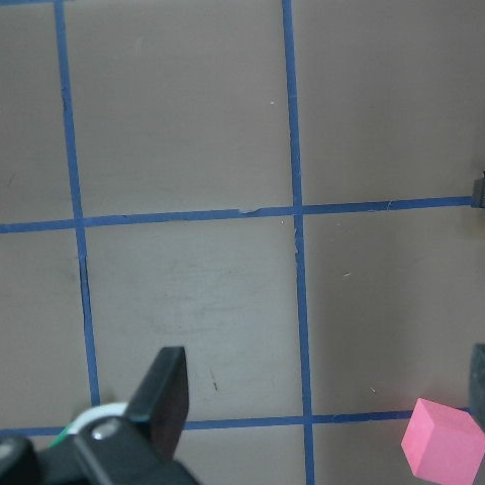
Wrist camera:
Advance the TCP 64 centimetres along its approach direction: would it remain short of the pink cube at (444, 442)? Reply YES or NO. NO
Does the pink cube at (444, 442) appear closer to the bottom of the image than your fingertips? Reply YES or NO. YES
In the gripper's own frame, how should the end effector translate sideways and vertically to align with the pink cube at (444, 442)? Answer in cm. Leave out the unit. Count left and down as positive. -12.9, 21.6
